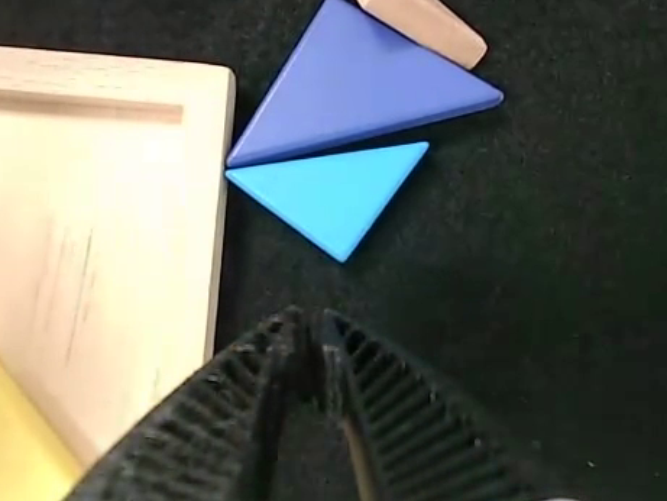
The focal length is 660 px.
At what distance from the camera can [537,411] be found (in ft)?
0.518

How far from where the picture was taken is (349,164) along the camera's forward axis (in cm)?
15.7

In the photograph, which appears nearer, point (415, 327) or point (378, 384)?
point (378, 384)

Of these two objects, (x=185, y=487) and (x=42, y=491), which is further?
(x=42, y=491)

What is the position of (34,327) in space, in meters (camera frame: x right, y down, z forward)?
(-0.071, 0.018, 0.159)

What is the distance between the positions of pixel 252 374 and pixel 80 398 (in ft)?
0.211

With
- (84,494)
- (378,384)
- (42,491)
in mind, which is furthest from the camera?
(42,491)

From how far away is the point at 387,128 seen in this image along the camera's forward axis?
158 mm

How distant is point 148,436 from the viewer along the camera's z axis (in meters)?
0.098

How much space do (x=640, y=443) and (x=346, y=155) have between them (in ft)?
0.326

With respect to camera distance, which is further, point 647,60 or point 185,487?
point 647,60

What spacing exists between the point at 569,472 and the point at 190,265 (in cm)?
10.3

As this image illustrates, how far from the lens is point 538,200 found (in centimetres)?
16.3

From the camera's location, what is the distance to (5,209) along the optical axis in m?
0.162

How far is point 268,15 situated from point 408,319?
8.5 centimetres

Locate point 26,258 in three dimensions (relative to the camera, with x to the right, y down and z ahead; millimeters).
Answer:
(-73, 2, 161)

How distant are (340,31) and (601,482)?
126 mm

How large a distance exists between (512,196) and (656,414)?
63mm

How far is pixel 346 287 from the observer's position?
0.530 ft

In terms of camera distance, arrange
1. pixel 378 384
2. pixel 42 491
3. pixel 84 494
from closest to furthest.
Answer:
pixel 84 494 < pixel 378 384 < pixel 42 491

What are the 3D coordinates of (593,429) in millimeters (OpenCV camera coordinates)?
(63, 43, 157)

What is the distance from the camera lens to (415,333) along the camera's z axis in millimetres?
160

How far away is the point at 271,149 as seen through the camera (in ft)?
0.514
